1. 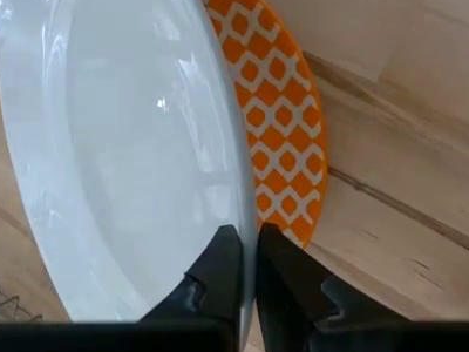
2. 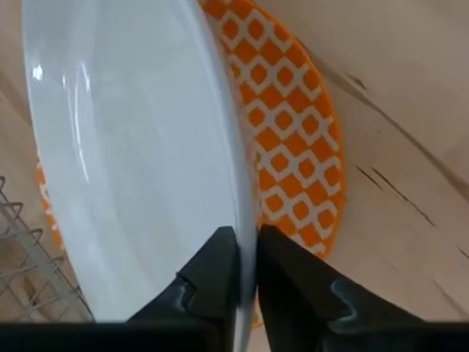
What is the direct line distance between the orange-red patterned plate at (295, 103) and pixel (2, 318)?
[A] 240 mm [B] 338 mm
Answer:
[B] 338 mm
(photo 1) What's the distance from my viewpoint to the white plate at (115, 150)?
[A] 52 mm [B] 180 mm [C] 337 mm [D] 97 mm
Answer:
[B] 180 mm
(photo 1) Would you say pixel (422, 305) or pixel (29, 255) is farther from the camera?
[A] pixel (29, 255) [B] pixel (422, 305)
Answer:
[A] pixel (29, 255)
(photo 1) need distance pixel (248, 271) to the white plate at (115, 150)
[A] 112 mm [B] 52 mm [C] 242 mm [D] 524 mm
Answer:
[A] 112 mm
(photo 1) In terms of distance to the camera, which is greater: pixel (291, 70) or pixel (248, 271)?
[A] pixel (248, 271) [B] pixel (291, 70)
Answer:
[B] pixel (291, 70)
